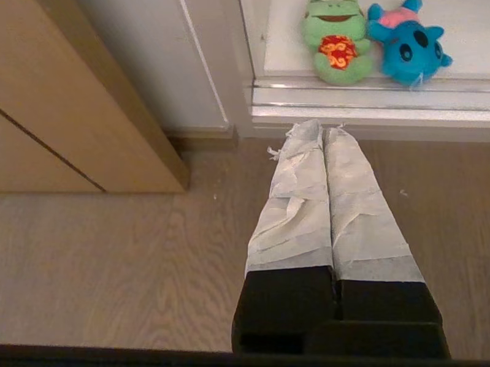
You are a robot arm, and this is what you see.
Which way, rightward or leftward in the camera's view, must the teal-blue plush toy be slid to knock into the green frog plush?
a) rightward
b) leftward
b
Suppose someone pokes the teal-blue plush toy so it slides right in the picture; does it go toward the centre or away from the centre of the frame?
a) toward the centre
b) away from the centre
b
Suppose the green frog plush and a cup placed at the exact middle of the image trade positions. Which way does the cup travel, left or right?
a) right
b) left
a
